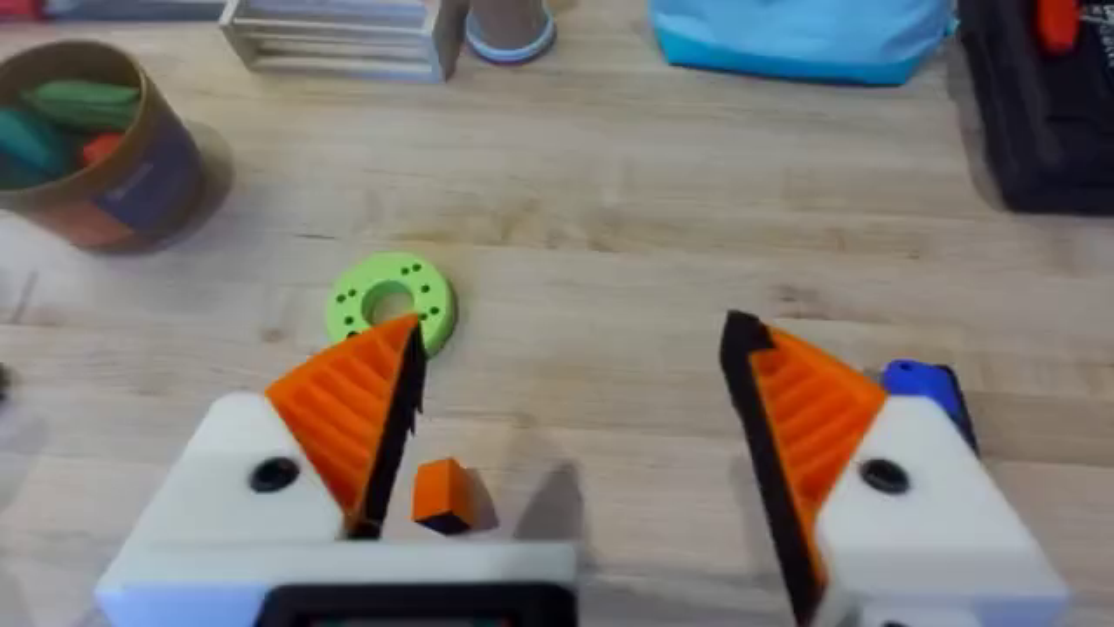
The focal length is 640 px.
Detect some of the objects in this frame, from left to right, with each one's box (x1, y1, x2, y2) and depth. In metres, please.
- brown cylindrical container: [0, 42, 204, 251]; 0.455 m
- blue plastic object: [0, 108, 77, 183]; 0.429 m
- orange cube: [82, 132, 124, 165]; 0.463 m
- wooden crate: [219, 0, 466, 82]; 0.546 m
- green ring: [325, 253, 456, 357]; 0.455 m
- orange cube: [413, 458, 475, 535]; 0.369 m
- light blue pouch: [649, 0, 952, 85]; 0.503 m
- blue plastic object: [881, 359, 978, 455]; 0.404 m
- black plastic case: [959, 0, 1114, 214]; 0.448 m

